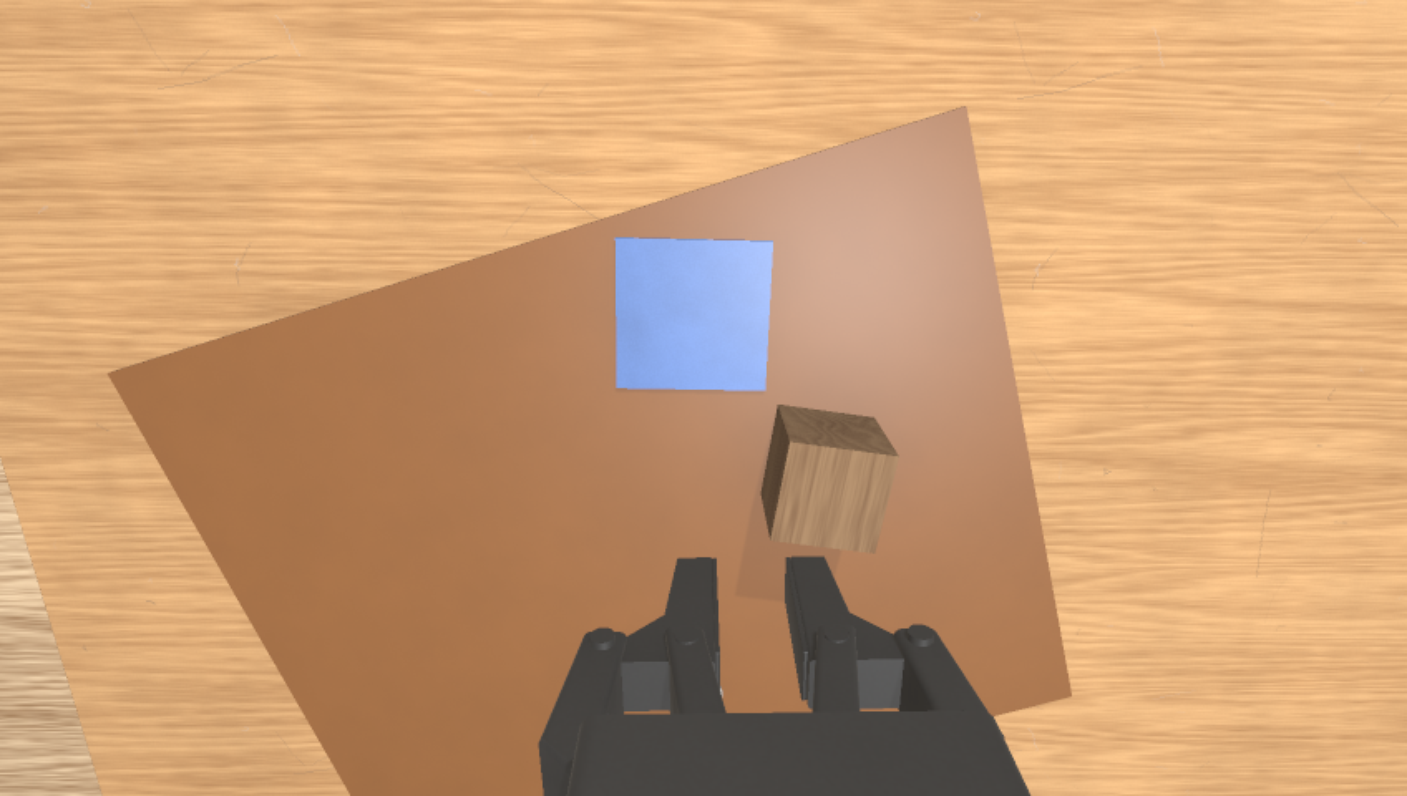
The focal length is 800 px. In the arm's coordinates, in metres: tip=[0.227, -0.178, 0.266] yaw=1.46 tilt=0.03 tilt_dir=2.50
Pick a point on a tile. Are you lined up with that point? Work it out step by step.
Tile: at (692, 312)
Spot straight below the gripper: (718, 347)
Offset right in the picture ≈ -0.011 m
Offset up in the picture ≈ 0.016 m
Picture right, in the arm's axes = (cos(yaw), sin(yaw)) = (cos(1.46), sin(1.46)) = (0.111, 0.994)
Picture up, in the arm's axes = (-sin(yaw), cos(yaw)) = (-0.994, 0.111)
Move = offset right × picture right + offset up × picture up = -0.011 × (0.111, 0.994) + 0.016 × (-0.994, 0.111) = (-0.017, -0.009) m
New position = tip + move = (0.227, -0.178) + (-0.017, -0.009) = (0.210, -0.187) m
Length of the move = √((-0.017)² + (-0.009)²) = 0.019 m
Lined up (within 0.02 m)? 0.019 < 0.02, so yes
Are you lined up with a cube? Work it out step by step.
Cube: at (827, 480)
Spot straight below the gripper: (718, 347)
Offset right in the picture ≈ 0.042 m
Offset up in the picture ≈ -0.045 m
Picture right, in the arm's axes = (cos(yaw), sin(yaw)) = (cos(1.46), sin(1.46)) = (0.111, 0.994)
Picture up, in the arm's axes = (-sin(yaw), cos(yaw)) = (-0.994, 0.111)
Move = offset right × picture right + offset up × picture up = 0.042 × (0.111, 0.994) + (-0.045) × (-0.994, 0.111) = (0.049, 0.037) m
New position = tip + move = (0.227, -0.178) + (0.049, 0.037) = (0.276, -0.141) m
Length of the move = √(0.049² + 0.037²) = 0.061 m
Lined up (within 0.02 m)? 0.061 ≥ 0.02, so no
